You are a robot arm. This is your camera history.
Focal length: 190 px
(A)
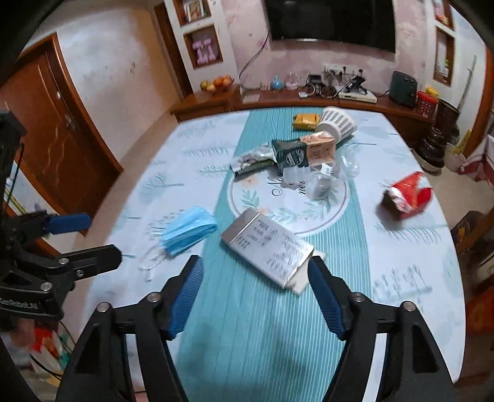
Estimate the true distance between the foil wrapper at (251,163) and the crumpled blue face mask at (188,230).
~17.0 cm
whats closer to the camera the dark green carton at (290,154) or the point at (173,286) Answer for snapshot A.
The point at (173,286)
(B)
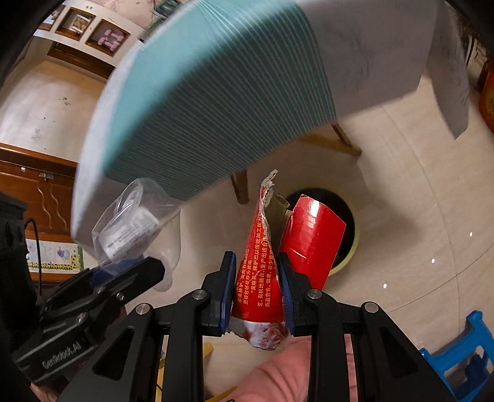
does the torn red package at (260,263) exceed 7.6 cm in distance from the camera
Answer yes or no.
Yes
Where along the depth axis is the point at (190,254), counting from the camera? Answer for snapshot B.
~97.7 cm
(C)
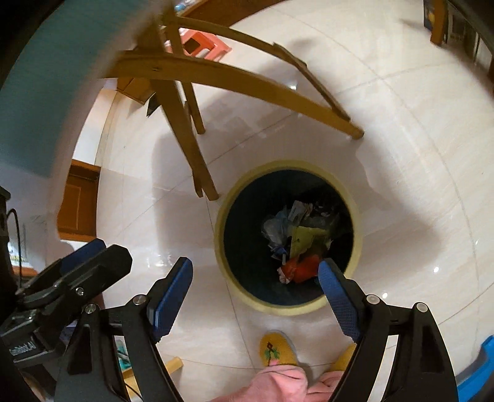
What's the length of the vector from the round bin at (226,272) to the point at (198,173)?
~28.1 cm
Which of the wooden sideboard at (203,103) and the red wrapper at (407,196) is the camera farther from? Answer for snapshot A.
The wooden sideboard
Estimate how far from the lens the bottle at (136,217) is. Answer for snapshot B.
~9.6 cm
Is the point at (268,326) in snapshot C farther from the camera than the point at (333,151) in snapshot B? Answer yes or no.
No
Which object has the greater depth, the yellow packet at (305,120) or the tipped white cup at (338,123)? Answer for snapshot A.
The yellow packet
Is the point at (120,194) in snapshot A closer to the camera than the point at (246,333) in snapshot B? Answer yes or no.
No
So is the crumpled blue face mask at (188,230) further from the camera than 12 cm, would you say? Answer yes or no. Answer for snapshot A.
Yes
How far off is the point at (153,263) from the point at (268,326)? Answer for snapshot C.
~64.2 cm
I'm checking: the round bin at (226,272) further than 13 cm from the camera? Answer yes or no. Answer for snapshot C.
Yes
